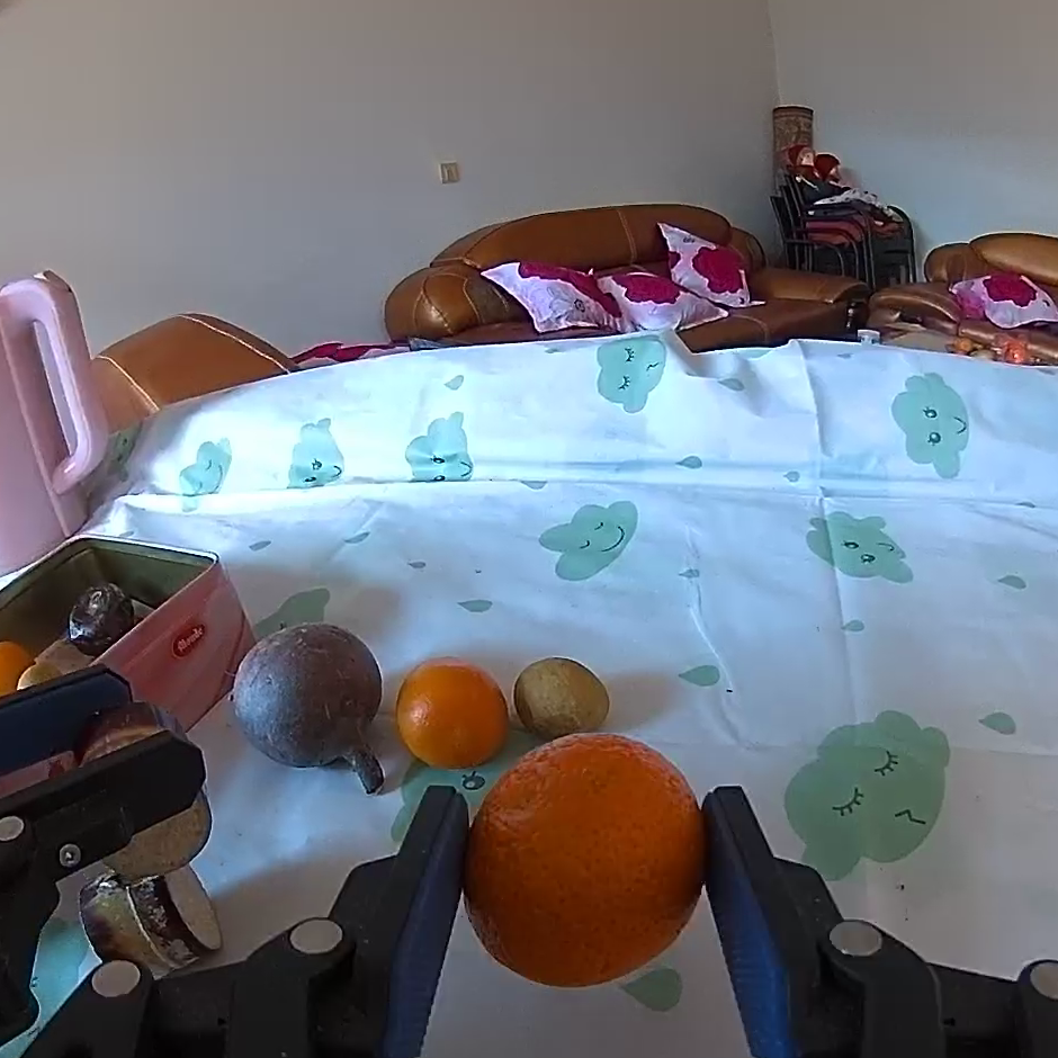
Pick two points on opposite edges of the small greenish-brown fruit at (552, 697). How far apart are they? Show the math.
True size ≈ 2.8 cm
Edges: (515, 705), (605, 687)
Size in the image = √((605 - 515)² + (705 - 687)²) = 92 px
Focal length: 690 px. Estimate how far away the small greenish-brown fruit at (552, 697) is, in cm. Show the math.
Distance from the camera = focal length × true size / size in the image = 690 × 2.8 / 92 = 21.0 cm
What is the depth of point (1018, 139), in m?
2.48
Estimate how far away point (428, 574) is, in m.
0.31
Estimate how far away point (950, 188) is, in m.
2.93
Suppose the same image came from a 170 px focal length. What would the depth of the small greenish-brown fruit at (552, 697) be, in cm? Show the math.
Distance from the camera = focal length × true size / size in the image = 170 × 2.8 / 92 = 5.2 cm
